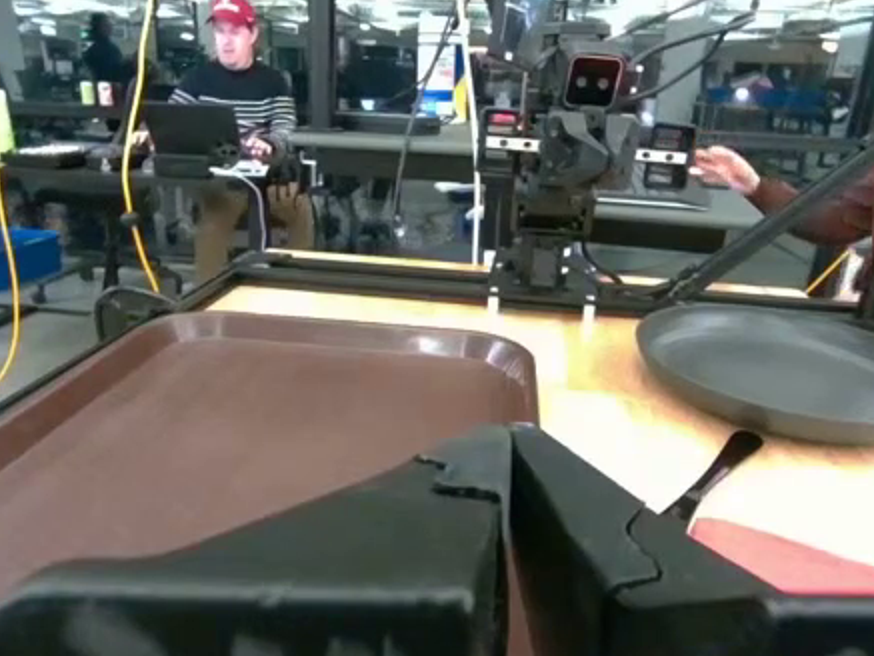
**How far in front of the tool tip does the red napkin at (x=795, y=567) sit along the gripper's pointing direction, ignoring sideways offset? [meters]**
0.183 meters from the fingertips.

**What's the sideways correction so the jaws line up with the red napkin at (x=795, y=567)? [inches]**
7.2 inches to the right to line up with the red napkin at (x=795, y=567).

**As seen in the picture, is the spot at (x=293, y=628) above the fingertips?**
No.

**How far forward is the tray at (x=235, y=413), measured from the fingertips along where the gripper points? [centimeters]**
About 34.9 centimeters, forward only.

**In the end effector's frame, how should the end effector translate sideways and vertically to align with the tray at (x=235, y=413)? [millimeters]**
The sideways and vertical offset from the gripper's axis to the tray at (x=235, y=413) is 160 millimeters to the left and 165 millimeters down.

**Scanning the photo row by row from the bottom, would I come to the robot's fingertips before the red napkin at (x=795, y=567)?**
No.

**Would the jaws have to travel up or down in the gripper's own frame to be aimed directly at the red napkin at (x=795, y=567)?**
To aim directly at the red napkin at (x=795, y=567), the end effector must shift, in its own frame, down.

